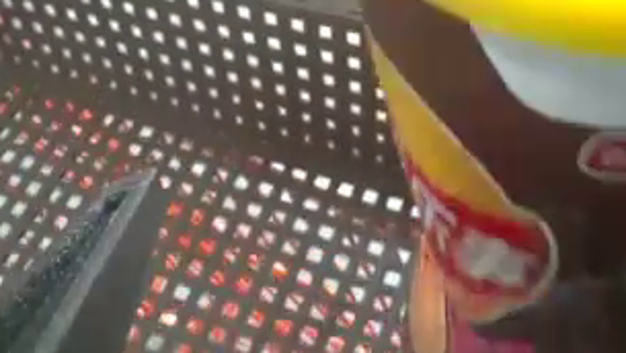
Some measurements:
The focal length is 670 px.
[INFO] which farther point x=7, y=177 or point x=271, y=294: point x=7, y=177
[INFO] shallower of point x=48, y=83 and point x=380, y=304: point x=380, y=304
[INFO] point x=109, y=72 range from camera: 328 millimetres
